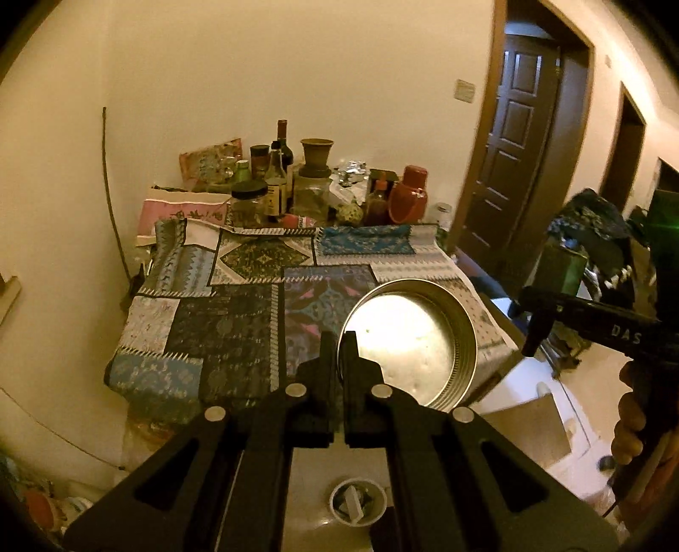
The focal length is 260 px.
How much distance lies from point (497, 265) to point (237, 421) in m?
2.141

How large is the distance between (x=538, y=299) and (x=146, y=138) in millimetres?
1114

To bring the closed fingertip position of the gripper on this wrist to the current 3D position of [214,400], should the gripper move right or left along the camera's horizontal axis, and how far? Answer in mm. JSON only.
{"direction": "left", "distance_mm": 185}

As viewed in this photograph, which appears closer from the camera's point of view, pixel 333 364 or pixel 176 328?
pixel 333 364

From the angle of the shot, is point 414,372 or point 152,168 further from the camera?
point 152,168

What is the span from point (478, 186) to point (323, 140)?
1687 millimetres

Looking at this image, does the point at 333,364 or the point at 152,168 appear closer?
the point at 333,364

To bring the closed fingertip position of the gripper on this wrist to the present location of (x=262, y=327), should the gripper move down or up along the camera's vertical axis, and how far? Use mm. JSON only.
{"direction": "down", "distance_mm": 59}

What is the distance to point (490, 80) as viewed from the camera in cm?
71.2

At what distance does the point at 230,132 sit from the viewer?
74.5 centimetres

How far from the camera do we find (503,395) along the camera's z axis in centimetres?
107.3

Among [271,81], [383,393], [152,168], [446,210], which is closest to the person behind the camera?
[383,393]

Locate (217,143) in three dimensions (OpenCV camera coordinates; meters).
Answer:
(-0.427, -0.453, 0.755)

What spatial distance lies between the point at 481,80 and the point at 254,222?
1.028 meters

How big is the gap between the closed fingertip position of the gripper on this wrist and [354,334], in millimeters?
16

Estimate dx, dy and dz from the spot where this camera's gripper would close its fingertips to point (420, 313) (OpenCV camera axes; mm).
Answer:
(45, -13, 8)

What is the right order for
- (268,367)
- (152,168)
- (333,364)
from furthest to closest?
(152,168) > (268,367) > (333,364)

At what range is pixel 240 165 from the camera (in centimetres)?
70.9

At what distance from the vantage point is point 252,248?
59.9 centimetres

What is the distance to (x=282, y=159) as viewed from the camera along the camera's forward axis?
0.682 metres

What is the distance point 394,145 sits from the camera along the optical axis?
0.882 m

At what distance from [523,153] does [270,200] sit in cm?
171.4

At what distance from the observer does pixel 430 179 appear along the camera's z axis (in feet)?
3.263

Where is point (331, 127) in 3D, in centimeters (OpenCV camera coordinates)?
(-2.9, -50.7, 80.7)

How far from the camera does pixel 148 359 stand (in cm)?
34.0

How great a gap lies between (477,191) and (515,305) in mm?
950

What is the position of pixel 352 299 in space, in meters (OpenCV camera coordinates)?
(0.024, 0.052, 0.512)
